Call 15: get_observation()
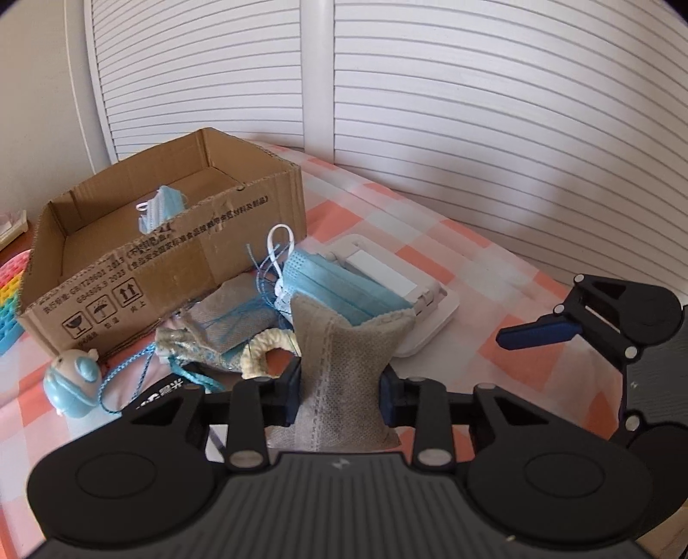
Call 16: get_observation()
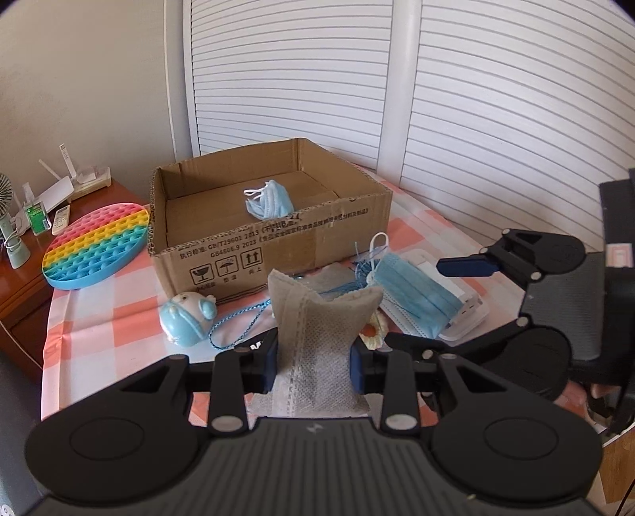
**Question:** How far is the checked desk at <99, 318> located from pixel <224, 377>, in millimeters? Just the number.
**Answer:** 276

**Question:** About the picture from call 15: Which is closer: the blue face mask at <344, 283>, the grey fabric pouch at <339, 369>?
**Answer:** grey fabric pouch

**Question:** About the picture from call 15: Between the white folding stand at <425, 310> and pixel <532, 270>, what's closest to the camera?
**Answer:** white folding stand at <425, 310>

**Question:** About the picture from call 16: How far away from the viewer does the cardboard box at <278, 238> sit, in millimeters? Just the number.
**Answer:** 273

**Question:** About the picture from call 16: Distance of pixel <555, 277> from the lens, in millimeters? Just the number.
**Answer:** 143

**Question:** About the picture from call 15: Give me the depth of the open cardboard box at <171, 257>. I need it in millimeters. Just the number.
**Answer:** 209

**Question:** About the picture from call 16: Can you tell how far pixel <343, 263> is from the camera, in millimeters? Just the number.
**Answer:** 337

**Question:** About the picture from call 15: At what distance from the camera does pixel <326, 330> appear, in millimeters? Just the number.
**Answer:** 128

